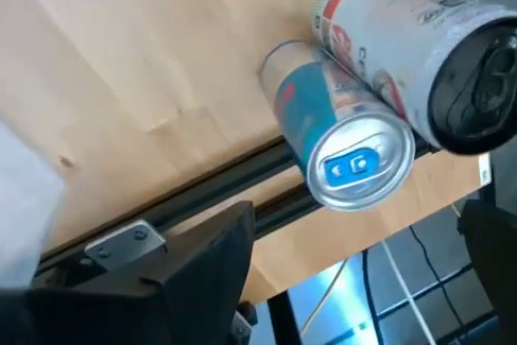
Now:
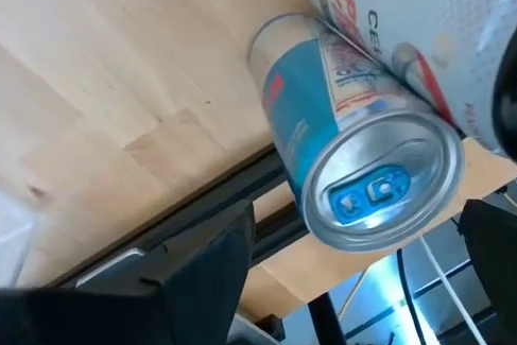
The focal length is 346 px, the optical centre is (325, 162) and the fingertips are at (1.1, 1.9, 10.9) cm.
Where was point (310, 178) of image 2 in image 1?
[314, 152]
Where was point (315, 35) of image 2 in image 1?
[317, 59]
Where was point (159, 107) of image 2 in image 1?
[182, 102]
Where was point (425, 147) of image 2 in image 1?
[390, 139]
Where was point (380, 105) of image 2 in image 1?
[362, 107]
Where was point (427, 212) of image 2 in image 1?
[388, 188]
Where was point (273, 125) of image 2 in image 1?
[281, 122]
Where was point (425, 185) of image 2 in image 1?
[388, 166]
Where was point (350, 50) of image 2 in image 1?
[342, 72]
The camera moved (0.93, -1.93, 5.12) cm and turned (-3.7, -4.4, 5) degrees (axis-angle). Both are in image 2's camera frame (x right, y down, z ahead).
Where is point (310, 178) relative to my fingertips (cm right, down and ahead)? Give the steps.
Same point in image 1: (314, 152)
Lens distortion: small
With the camera's turn undone = (314, 152) rotated by (3.7, 4.4, -5) degrees = (339, 129)
Disparity in y = 129 - 178 = -49 px
Pixels from centre = 129 - 162 = -33 px
Depth = (focal length * move down - pixels from centre * move ahead) / disparity = (346 * (-1.93) - (-33) * 5.12) / (-49) = (-667.78 - (-168.96)) / (-49) = -498.82 / (-49) = 10.2 cm
Right of the camera = (x - centre x) * depth / focal length = (310 - 325) * 10.2 / 346 = -0.4 cm
Down from the camera = (y - centre y) * depth / focal length = (178 - 162) * 10.2 / 346 = 0.5 cm
Offset = (right, down, depth) - fingertips = (-0.4, 0.5, 10.2) - (1.1, 1.9, 10.9) = (-1.5, -1.4, -0.7) cm
Between the fingers? maybe
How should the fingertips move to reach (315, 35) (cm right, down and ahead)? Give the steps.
Same point in image 1: (317, 59)
Lens distortion: small
With the camera's turn undone = (317, 59) rotated by (3.7, 4.4, -5) degrees = (334, 34)
Disparity in x = 334 - 315 = 19 px
Pixels from centre = 334 - 325 = 9 px
Depth = (focal length * move right - pixels from centre * move ahead) / disparity = (346 * 0.93 - 9 * 5.12) / 19 = (321.78 - 46.08) / 19 = 275.7 / 19 = 14.5 cm
Right of the camera = (x - centre x) * depth / focal length = (315 - 325) * 14.5 / 346 = -0.4 cm
Down from the camera = (y - centre y) * depth / focal length = (35 - 162) * 14.5 / 346 = -5.3 cm
Offset = (right, down, depth) - fingertips = (-0.4, -5.3, 14.5) - (1.1, 1.9, 10.9) = (-1.5, -7.2, 3.6) cm
Between the fingers? no
